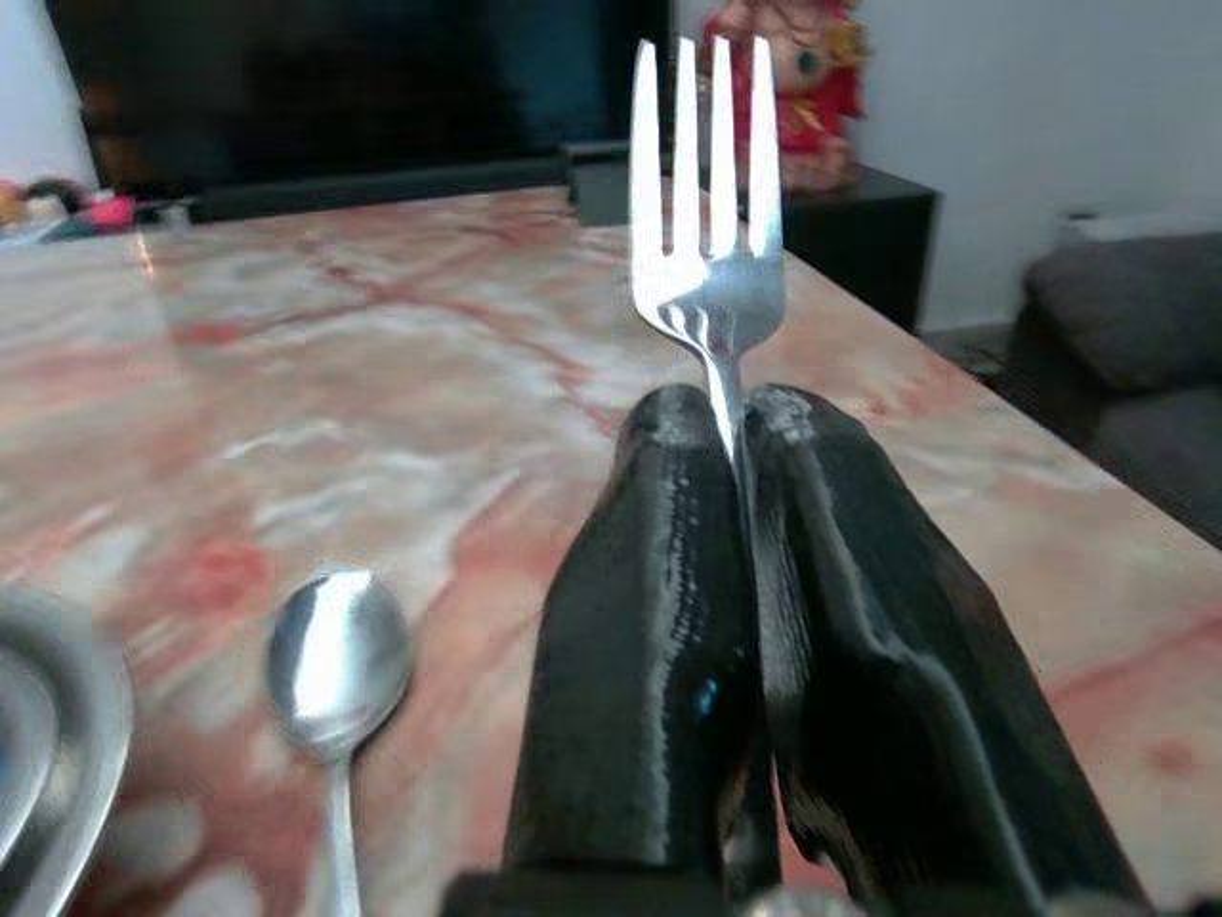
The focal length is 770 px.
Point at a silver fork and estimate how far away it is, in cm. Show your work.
Position in the image: (715, 300)
Opposite edges: (630, 259), (781, 253)
Size in pixels = √((781 − 630)² + (259 − 253)²) = 151 px
Actual size ≈ 2.3 cm
Distance = focal length × actual size / size in pixels = 770 × 2.3 / 151 = 11.7 cm
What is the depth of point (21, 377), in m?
0.47
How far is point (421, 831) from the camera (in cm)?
19.0
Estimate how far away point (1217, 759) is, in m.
0.20
